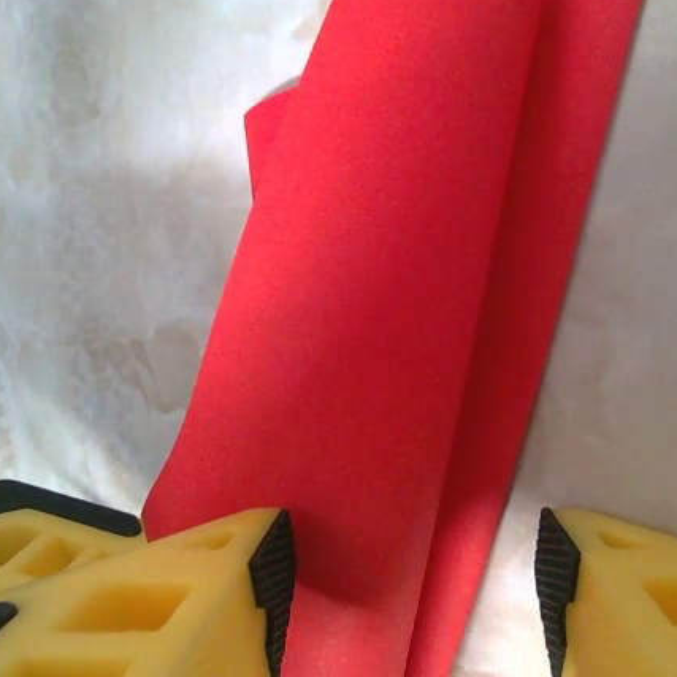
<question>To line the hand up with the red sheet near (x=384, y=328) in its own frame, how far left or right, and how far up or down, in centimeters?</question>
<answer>0.5cm left and 3.0cm up</answer>
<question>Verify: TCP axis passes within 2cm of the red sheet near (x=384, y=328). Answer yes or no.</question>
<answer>no</answer>
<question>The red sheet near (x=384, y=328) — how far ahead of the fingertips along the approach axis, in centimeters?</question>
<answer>1.0cm</answer>
